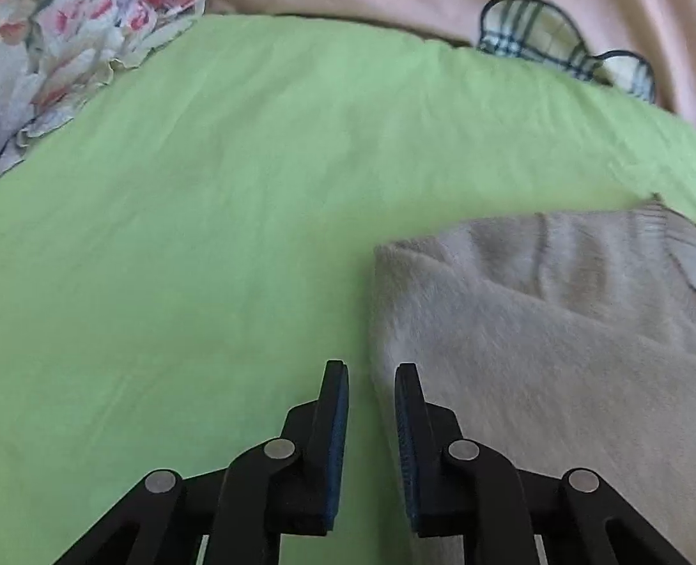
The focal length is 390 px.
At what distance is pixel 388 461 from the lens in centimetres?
13.2

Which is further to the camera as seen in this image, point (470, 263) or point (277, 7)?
point (277, 7)

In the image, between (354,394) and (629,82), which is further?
(629,82)

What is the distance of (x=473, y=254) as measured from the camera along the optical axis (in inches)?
6.55

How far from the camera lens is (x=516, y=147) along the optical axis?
22.9cm

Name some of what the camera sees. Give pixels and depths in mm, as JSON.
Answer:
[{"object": "sweater", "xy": [601, 354], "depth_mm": 147}, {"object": "green sheet", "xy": [154, 257], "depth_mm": 170}]

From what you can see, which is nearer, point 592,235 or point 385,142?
point 592,235

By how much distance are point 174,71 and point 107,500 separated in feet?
0.909

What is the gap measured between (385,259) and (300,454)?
96 millimetres

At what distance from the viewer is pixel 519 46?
0.284 metres

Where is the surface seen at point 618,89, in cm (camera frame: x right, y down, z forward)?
(25.4, -18.2, 27.5)

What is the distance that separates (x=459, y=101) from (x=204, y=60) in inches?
7.58

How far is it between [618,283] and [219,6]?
389mm

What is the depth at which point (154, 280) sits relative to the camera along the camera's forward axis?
164 millimetres

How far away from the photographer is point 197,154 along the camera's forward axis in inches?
7.98

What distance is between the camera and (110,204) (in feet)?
0.611

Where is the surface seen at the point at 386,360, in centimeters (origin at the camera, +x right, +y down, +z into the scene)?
(1.4, 2.9, 14.4)

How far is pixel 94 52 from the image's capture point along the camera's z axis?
23.6cm
